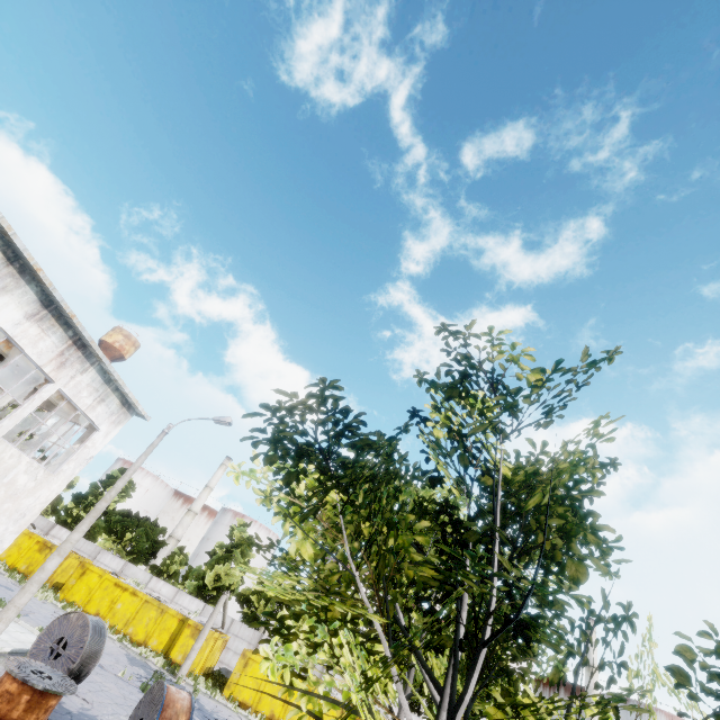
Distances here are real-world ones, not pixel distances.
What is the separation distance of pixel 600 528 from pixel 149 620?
3242 centimetres

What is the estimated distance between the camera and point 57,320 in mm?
14586

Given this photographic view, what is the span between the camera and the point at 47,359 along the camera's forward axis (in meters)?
14.7

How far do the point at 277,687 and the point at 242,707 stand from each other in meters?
2.27

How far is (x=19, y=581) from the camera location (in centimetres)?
2464

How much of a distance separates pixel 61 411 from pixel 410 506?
70.5ft

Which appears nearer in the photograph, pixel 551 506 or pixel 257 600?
pixel 551 506

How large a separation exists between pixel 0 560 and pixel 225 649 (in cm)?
1819

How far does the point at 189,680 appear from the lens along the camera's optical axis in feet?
73.4

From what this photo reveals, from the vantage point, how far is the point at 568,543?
3553 mm

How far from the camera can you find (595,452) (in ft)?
20.3

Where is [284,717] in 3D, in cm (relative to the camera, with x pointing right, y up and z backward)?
(-478, -2249, -2267)

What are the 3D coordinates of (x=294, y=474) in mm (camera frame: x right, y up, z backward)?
(-734, -1274, -4016)

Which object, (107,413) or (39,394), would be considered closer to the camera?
(39,394)

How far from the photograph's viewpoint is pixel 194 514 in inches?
2544

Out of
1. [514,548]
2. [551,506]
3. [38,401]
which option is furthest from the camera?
[38,401]

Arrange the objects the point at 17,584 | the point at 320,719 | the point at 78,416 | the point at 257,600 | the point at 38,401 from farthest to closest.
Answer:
the point at 257,600 → the point at 17,584 → the point at 78,416 → the point at 38,401 → the point at 320,719

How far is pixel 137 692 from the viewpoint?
16.0 meters

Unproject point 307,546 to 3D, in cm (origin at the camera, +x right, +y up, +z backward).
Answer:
(-52, -185, -357)

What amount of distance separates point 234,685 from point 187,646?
4.15 m

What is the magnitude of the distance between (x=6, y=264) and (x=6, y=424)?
20.5ft

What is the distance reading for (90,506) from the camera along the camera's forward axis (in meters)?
38.2

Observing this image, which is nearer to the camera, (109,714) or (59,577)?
(109,714)
